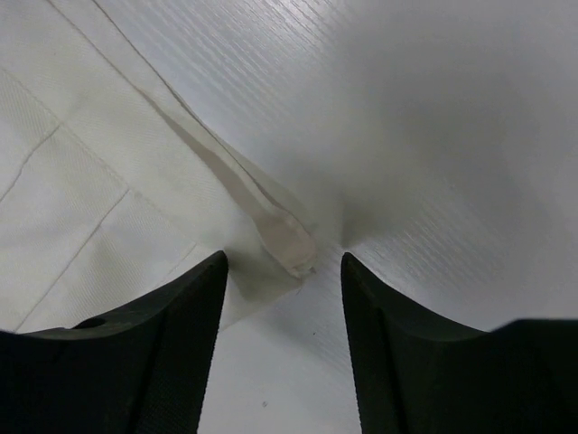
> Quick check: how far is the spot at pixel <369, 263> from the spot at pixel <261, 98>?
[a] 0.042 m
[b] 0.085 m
[b] 0.085 m
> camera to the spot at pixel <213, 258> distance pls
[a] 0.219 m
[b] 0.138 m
[b] 0.138 m
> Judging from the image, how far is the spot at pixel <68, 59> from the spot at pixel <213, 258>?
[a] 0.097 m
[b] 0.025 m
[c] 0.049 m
[a] 0.097 m
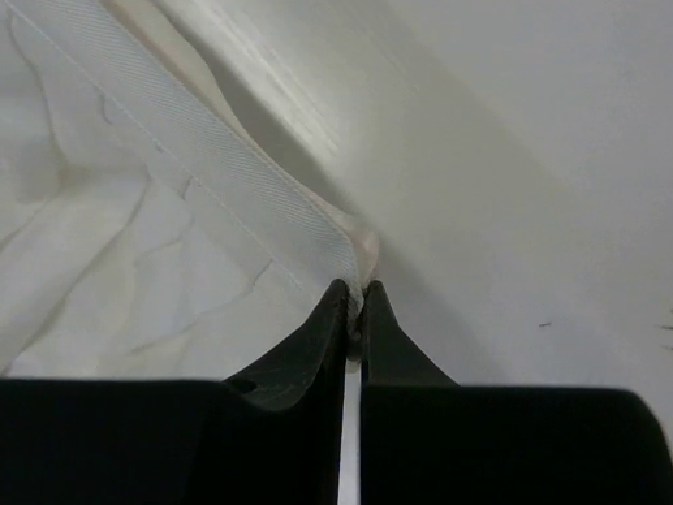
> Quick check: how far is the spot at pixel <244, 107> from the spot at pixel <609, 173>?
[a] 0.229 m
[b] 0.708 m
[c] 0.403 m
[a] 0.229 m
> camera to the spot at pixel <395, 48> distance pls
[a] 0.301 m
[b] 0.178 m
[a] 0.301 m
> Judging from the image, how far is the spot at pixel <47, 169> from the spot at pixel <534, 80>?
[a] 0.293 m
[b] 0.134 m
[a] 0.293 m
